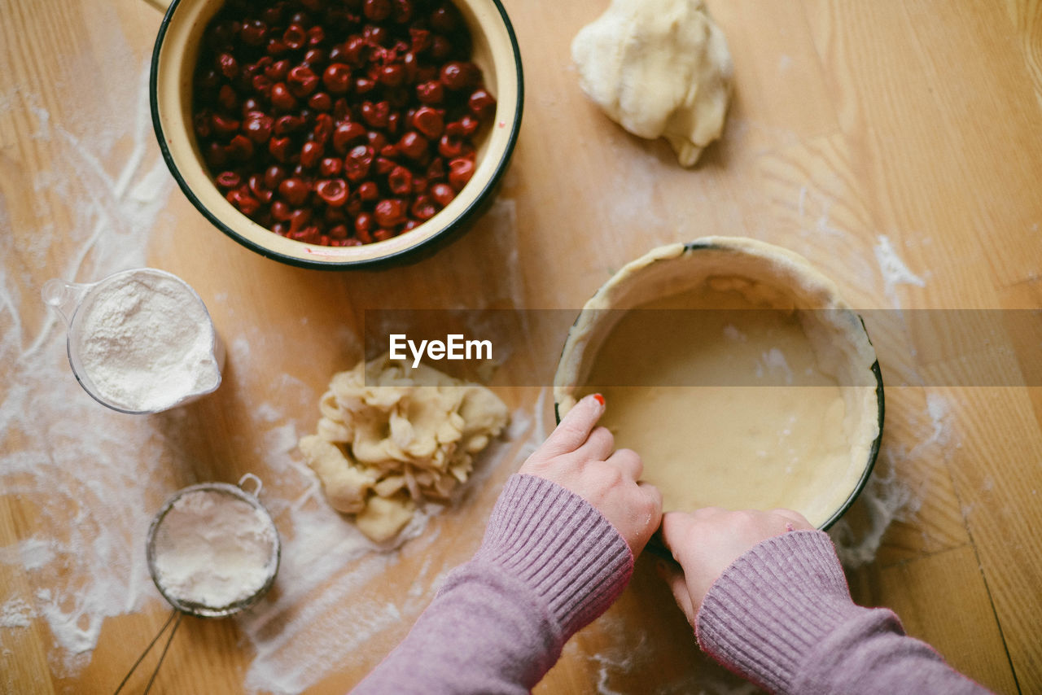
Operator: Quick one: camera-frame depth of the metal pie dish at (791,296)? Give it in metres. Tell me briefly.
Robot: Depth: 0.581 m.
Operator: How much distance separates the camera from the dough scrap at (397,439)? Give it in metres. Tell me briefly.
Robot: Depth: 0.597 m.
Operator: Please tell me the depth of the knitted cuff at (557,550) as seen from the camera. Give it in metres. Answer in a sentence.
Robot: The depth is 0.518 m.
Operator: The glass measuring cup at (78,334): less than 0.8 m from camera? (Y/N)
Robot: Y
